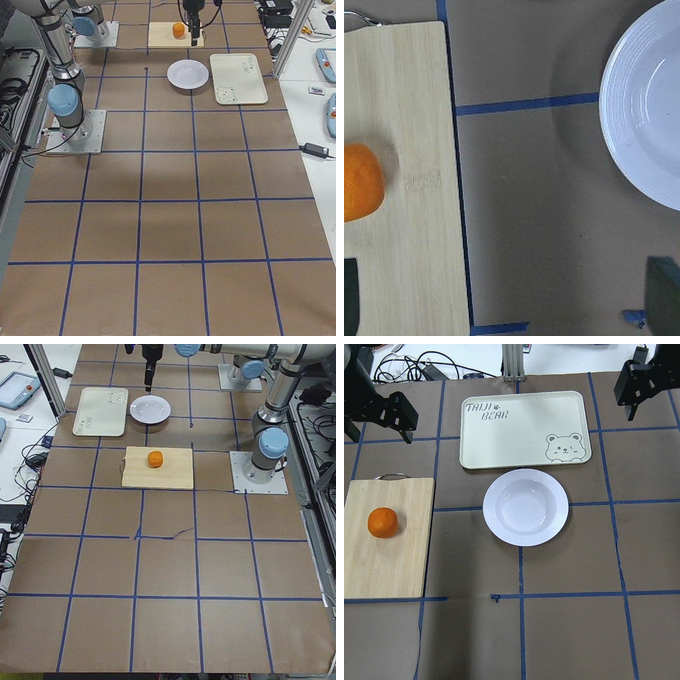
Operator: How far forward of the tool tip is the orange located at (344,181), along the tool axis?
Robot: 26.6 centimeters
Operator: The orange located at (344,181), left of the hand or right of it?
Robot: left
